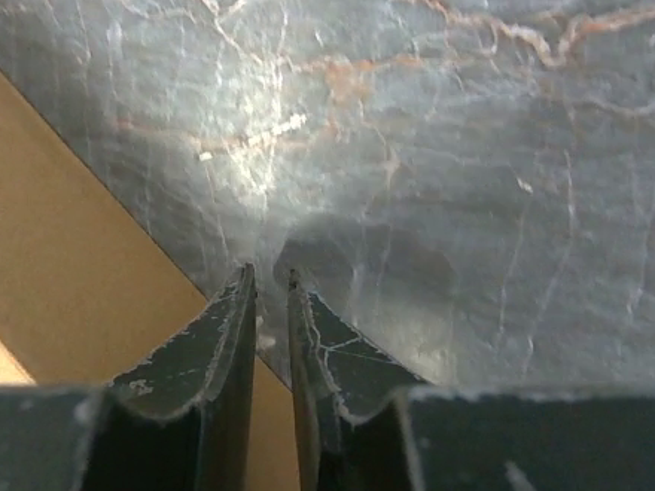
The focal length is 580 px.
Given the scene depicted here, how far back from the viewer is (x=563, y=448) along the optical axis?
34 mm

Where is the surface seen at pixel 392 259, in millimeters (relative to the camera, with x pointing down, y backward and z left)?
(3, -151, -16)

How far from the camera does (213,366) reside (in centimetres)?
8.5

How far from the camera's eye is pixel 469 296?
0.148 meters

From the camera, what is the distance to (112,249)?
15.6 cm

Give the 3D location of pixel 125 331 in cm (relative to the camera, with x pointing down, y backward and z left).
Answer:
(2.1, -14.2, 5.0)

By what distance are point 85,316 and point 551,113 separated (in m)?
0.116

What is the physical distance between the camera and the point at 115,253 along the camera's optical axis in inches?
6.15

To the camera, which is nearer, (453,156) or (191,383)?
(191,383)

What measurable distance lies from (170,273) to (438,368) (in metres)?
0.079

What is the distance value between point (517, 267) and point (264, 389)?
7.6 centimetres

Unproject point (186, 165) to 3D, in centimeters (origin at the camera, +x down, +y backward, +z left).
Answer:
(-2.2, -15.9, 3.9)

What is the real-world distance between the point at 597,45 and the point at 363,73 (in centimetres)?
4.9

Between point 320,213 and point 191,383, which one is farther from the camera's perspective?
point 320,213

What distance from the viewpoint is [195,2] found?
142 millimetres

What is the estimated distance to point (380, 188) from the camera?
0.145m

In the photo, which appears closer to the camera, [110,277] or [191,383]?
[191,383]

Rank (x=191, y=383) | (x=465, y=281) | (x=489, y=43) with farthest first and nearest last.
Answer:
1. (x=465, y=281)
2. (x=489, y=43)
3. (x=191, y=383)

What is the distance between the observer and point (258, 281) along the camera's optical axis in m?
0.165

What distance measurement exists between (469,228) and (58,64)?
0.123 m

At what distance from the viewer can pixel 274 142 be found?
0.490 ft

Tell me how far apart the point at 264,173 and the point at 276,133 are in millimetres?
11

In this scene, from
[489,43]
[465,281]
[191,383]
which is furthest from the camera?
[465,281]
